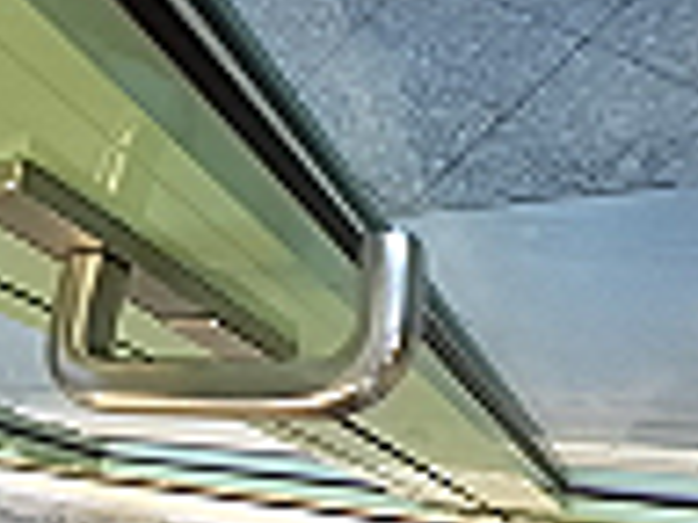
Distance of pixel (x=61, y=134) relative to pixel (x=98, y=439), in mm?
approximately 1360 mm
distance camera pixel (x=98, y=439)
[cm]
approximately 141.3 cm
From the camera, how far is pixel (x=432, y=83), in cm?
approximately 107.8 cm
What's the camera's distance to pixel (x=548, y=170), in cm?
approximately 107.5 cm
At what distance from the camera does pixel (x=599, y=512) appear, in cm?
approximately 95.2 cm
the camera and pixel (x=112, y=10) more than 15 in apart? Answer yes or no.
no
